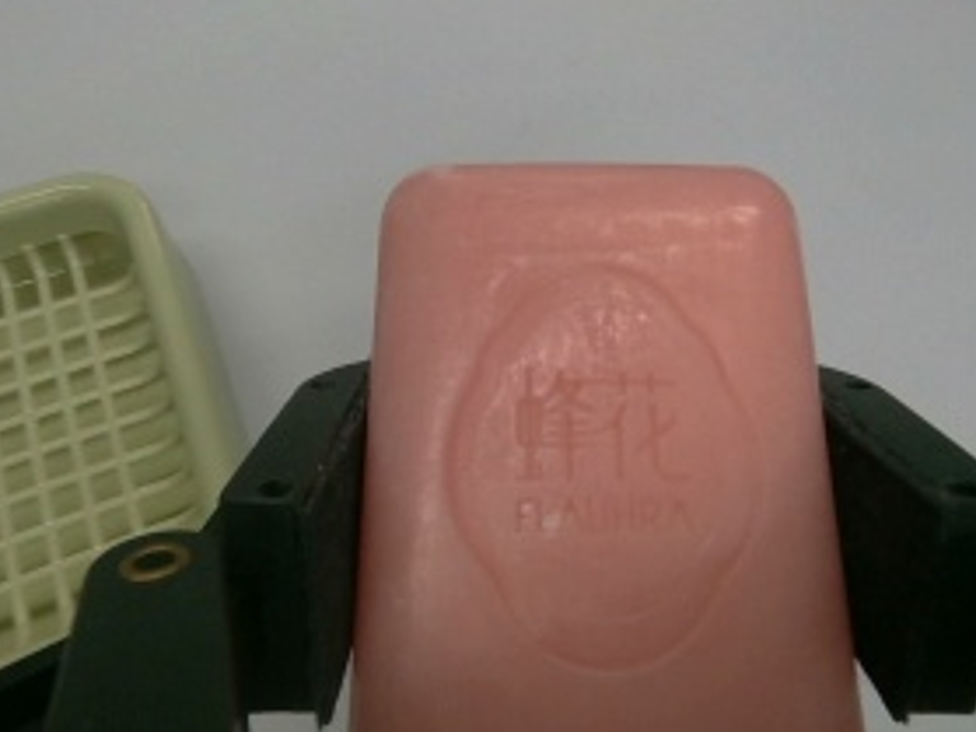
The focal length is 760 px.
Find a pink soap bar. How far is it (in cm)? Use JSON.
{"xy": [606, 632], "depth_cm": 7.3}
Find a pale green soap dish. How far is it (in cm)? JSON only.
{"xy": [8, 432], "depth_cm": 17.7}
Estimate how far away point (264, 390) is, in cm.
20.3
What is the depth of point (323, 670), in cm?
7.4
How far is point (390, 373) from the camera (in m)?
0.082
